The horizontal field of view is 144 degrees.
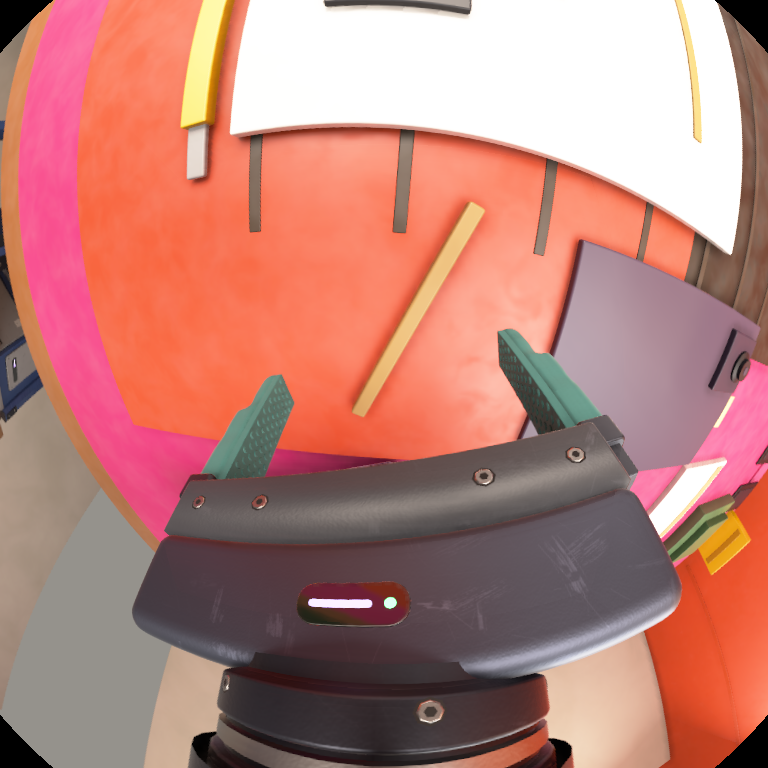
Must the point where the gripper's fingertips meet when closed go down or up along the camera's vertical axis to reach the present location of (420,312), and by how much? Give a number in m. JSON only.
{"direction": "up", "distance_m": 0.040}

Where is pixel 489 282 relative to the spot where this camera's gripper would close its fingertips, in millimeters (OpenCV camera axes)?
(70, -62, 42)

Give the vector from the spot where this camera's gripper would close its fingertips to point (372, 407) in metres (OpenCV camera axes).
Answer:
(-0.012, 0.027, 0.101)

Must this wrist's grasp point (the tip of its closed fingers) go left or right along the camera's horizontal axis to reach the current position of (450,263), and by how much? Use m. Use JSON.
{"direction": "right", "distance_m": 0.039}

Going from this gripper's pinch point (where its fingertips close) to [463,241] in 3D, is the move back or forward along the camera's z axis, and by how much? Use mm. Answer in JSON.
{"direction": "forward", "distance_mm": 19}

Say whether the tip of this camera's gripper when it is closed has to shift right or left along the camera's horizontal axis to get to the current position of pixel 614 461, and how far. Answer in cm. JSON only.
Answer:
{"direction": "right", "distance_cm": 4.5}

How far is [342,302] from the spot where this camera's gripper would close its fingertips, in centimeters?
7.9

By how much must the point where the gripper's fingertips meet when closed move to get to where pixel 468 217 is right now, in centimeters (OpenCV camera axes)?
(4.9, -9.4, 1.1)

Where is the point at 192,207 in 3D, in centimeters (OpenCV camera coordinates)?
(-13.9, -12.8, 16.5)

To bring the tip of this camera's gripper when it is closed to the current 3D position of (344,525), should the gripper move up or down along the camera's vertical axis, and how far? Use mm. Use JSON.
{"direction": "down", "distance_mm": 35}

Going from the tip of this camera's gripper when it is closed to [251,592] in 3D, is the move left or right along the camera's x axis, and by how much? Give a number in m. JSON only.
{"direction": "left", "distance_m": 0.027}

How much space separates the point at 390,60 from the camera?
106 mm

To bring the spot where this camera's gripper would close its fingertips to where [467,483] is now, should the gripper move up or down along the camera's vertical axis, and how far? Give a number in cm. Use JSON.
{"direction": "down", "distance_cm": 2.7}

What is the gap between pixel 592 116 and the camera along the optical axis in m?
0.111

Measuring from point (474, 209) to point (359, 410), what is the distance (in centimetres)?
17.0

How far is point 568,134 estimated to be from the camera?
12.2 cm

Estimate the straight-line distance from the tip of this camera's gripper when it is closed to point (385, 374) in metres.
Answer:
0.072

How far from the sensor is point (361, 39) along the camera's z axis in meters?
0.097
